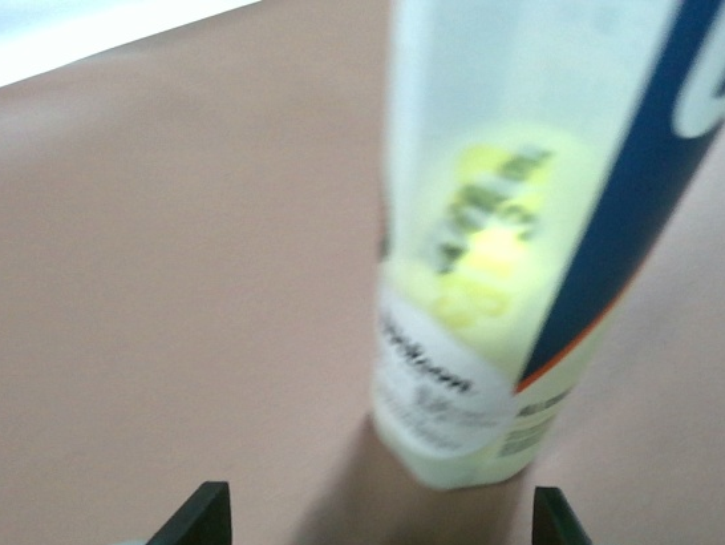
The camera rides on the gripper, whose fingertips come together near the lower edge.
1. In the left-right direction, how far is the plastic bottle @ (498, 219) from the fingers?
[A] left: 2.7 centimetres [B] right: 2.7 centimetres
B
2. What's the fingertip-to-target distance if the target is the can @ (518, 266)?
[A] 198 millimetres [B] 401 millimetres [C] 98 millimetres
C
